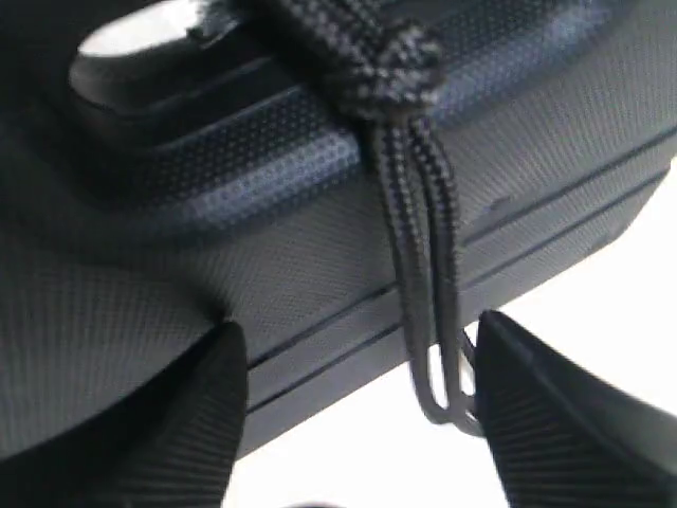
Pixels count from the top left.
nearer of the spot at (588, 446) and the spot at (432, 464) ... The spot at (588, 446)
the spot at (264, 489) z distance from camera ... 251 millimeters
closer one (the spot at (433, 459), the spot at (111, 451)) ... The spot at (111, 451)
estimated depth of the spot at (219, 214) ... 85 millimeters
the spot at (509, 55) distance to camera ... 92 millimeters
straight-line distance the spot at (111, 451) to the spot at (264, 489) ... 208 millimeters
